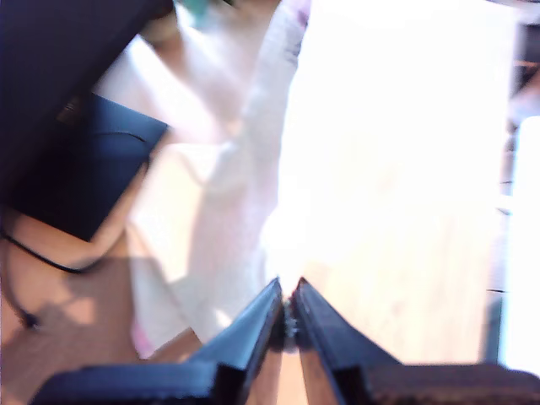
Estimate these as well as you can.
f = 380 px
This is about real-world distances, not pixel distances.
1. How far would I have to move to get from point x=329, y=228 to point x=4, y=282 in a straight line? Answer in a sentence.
Measured point to point, point x=329, y=228 and point x=4, y=282 are 36.6cm apart.
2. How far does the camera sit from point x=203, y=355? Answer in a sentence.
In this image, the depth of point x=203, y=355 is roughly 8.3cm.
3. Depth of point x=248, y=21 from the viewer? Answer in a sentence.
Looking through the camera, point x=248, y=21 is about 61.1cm away.
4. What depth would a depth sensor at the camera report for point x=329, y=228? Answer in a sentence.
The distance from the camera to point x=329, y=228 is 46.2cm.
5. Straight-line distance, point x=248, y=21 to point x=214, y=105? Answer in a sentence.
A string stretched from point x=248, y=21 to point x=214, y=105 would measure 17.7cm.
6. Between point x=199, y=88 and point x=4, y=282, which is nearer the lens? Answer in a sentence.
Out of point x=4, y=282 and point x=199, y=88, closest to the camera is point x=4, y=282.
